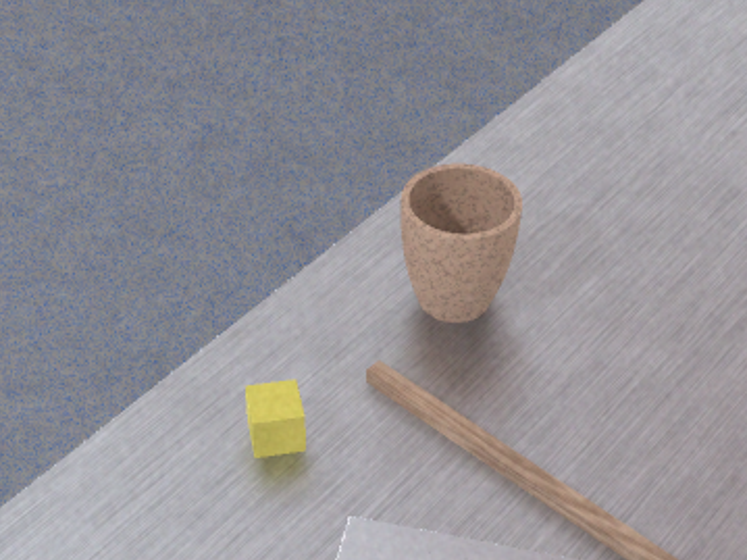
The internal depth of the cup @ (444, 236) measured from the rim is 73 mm.
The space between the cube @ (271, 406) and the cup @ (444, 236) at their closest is 103 mm.
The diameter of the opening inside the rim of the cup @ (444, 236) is 61 mm.
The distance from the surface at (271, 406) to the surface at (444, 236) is 137 mm.
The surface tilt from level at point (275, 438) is 90 degrees.
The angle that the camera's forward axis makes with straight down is 49 degrees.
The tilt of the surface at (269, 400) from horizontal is 0 degrees.
